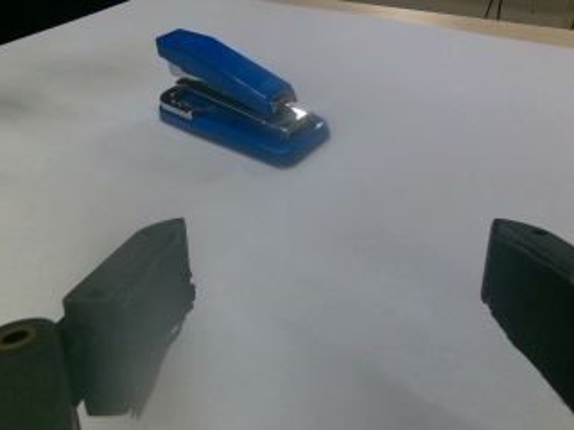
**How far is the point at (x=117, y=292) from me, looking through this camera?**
About 6.7 cm

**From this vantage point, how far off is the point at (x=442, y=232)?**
About 18.6 cm

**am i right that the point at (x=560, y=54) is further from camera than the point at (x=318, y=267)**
Yep

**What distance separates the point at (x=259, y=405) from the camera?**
About 14.0 cm

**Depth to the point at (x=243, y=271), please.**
About 18.5 cm

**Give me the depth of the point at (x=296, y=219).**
About 20.5 cm

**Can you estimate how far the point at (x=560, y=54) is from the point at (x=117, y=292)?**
About 36.9 cm

